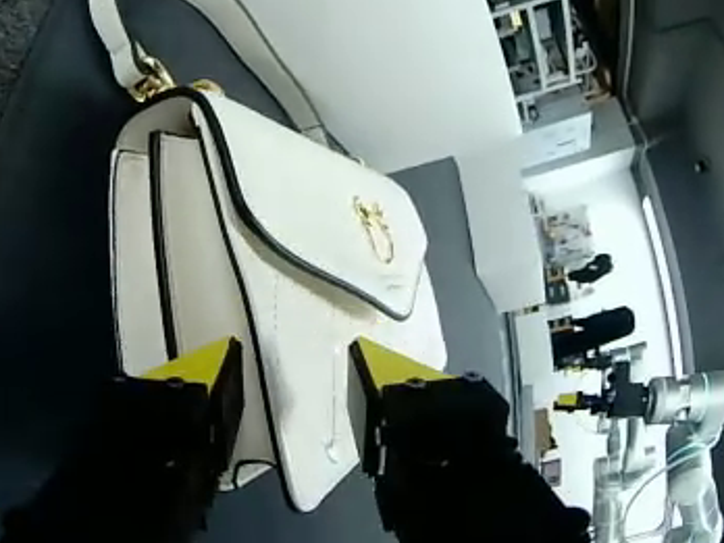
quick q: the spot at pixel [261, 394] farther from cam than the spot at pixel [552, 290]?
no

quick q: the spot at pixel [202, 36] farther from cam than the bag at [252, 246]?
yes

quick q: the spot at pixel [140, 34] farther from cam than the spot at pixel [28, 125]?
yes

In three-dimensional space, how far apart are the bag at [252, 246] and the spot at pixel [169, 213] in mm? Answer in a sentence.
They're about 28 mm apart.

